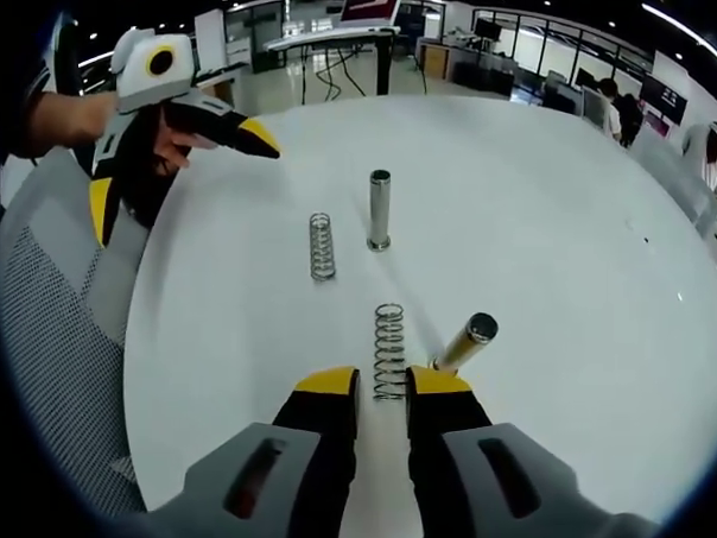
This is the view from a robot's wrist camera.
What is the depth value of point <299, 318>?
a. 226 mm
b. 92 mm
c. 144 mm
c

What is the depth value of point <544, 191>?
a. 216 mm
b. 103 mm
a

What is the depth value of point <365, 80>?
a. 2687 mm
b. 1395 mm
a

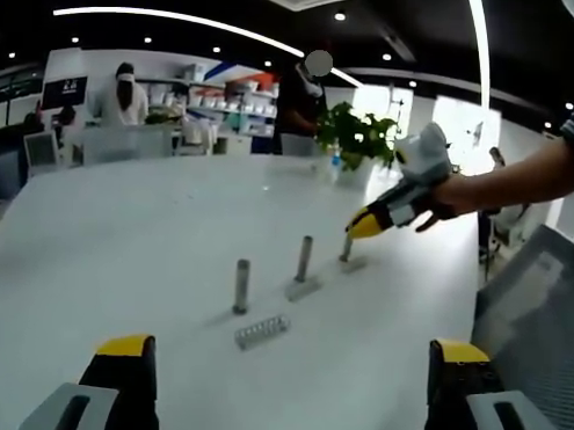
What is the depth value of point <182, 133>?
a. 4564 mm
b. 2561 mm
b

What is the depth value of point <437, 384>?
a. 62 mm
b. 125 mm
a

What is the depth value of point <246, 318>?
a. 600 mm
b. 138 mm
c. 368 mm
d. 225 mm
d

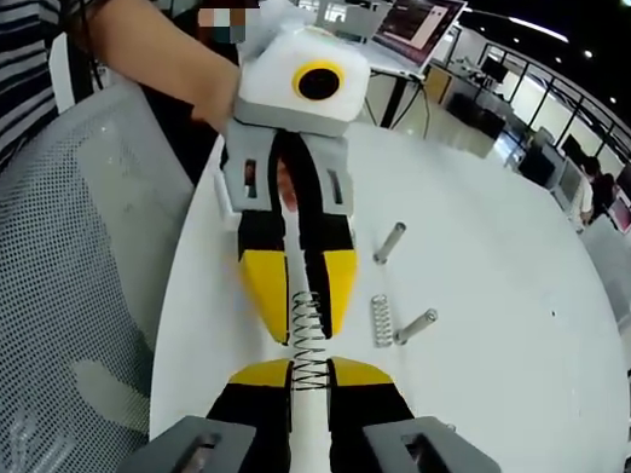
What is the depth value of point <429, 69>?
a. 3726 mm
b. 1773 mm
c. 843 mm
a

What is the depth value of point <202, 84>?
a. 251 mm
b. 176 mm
b

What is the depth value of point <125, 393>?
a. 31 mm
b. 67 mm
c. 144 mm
c

